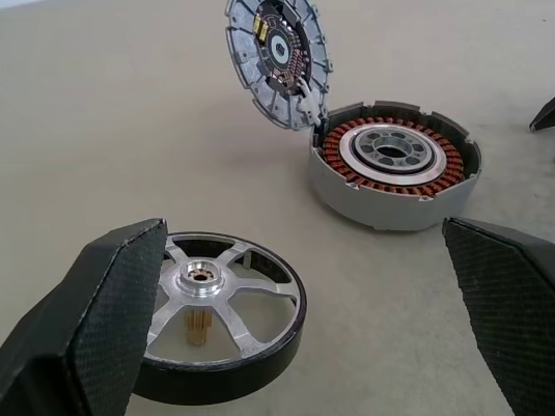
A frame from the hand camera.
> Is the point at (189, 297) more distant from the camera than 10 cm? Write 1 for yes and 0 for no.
1
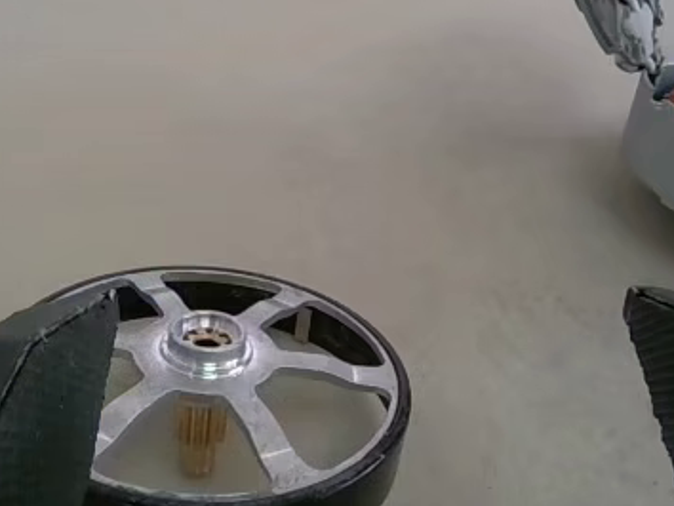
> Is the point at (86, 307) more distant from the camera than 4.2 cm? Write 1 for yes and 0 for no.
1
